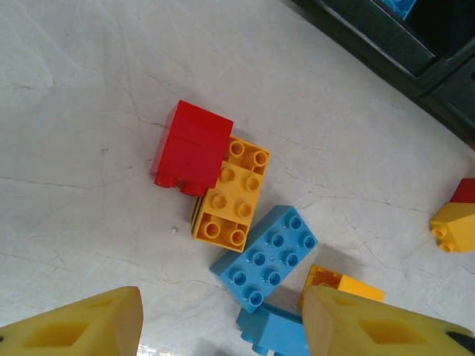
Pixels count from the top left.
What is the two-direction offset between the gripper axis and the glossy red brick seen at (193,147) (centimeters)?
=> Left 1.4 cm, up 2.1 cm.
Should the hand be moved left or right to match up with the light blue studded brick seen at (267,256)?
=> Right.
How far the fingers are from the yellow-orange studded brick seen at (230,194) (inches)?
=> 3.5 in.
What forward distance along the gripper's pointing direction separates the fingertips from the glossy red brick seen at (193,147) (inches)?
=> 3.3 in.
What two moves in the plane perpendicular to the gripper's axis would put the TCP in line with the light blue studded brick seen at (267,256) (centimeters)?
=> Right 2.8 cm, down 4.7 cm.
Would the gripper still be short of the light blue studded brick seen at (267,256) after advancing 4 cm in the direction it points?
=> Yes.
